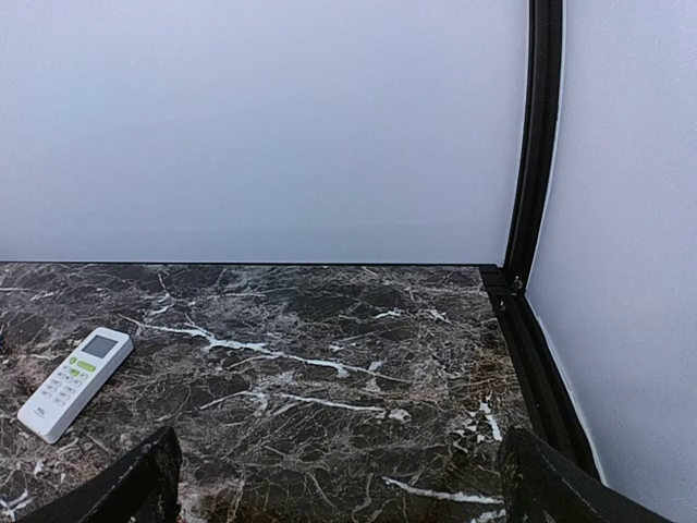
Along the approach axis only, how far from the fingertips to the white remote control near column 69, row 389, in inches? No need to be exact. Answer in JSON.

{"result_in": 5}

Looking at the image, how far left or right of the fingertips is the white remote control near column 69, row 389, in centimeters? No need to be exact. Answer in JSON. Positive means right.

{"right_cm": -24}

